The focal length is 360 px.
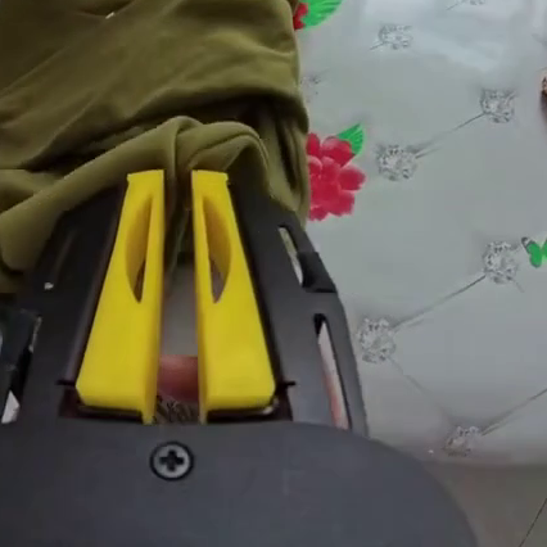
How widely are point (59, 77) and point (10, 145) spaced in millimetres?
138

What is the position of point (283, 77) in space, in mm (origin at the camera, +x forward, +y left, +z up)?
(329, -19, 192)

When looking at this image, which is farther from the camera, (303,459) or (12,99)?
(12,99)

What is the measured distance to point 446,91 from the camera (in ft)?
1.150

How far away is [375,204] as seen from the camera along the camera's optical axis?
353mm

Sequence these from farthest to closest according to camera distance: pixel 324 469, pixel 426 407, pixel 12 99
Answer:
pixel 12 99 → pixel 426 407 → pixel 324 469

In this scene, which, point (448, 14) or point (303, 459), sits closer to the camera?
point (303, 459)

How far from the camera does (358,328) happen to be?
0.340 meters

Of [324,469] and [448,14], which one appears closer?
[324,469]

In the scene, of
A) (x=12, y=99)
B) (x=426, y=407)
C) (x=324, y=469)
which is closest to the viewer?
(x=324, y=469)

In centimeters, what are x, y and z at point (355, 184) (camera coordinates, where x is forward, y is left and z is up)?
(35.8, -8.4, 8.5)

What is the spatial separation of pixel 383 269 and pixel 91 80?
454 mm

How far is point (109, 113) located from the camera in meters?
0.348

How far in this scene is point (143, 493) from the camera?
0.048 m

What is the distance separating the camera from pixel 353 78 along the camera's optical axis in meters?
0.370

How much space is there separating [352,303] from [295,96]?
0.205 meters

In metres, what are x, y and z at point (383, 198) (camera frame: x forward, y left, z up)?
(0.352, -0.110, 0.068)

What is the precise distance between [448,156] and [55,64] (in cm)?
57.6

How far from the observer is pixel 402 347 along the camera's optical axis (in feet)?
1.093

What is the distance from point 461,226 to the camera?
336 mm

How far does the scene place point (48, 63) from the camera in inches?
16.91

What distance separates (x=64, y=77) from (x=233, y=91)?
12.61 inches

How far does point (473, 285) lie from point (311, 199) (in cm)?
17.9
